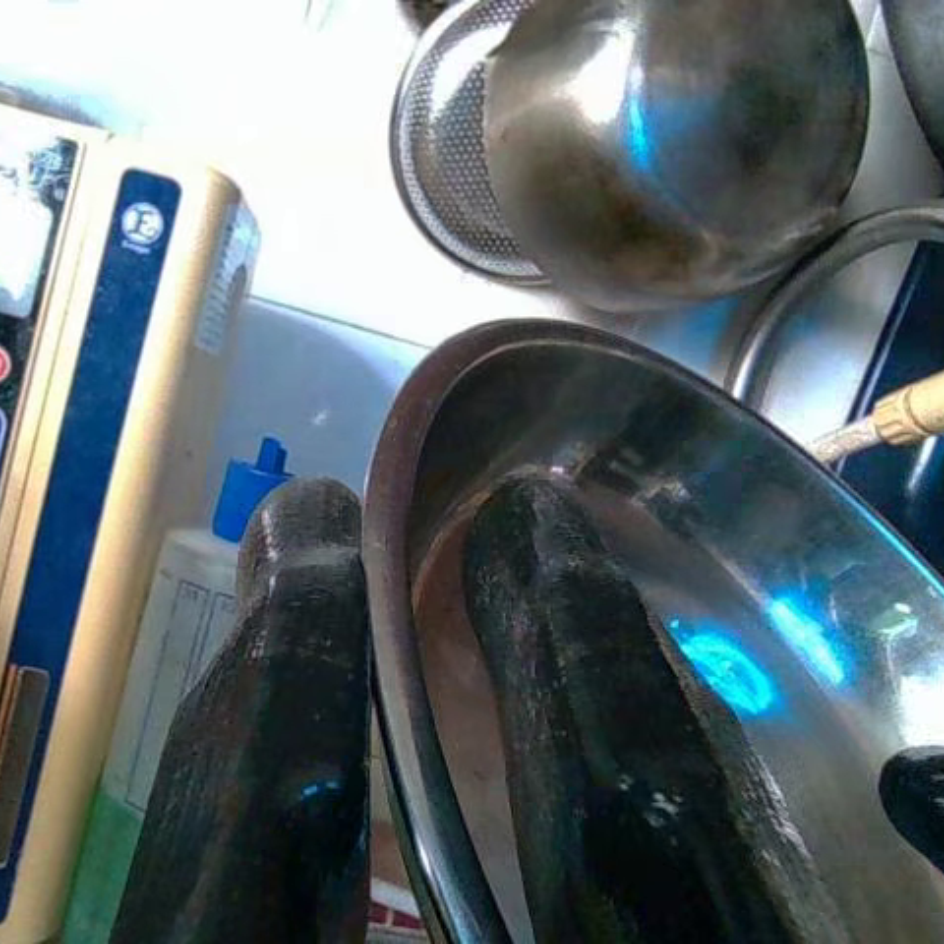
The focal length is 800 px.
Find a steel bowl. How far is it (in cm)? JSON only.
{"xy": [675, 142], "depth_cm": 33.9}
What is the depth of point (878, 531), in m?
0.189
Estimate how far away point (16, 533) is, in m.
0.249
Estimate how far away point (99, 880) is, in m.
0.261
